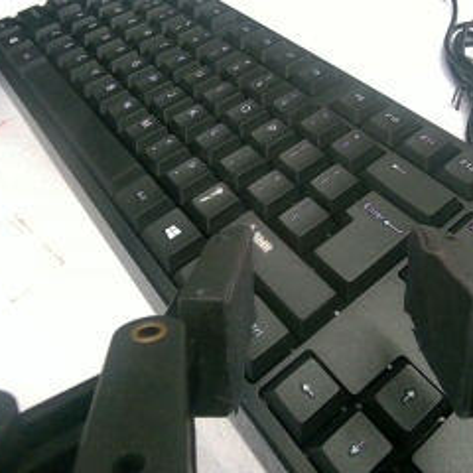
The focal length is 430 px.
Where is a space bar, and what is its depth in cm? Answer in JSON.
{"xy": [115, 168], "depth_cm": 17.5}
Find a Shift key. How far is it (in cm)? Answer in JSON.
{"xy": [292, 290], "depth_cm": 13.4}
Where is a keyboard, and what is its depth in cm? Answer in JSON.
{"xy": [213, 133], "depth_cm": 18.0}
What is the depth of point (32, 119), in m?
0.229
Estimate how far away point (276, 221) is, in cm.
15.1
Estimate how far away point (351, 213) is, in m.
0.149
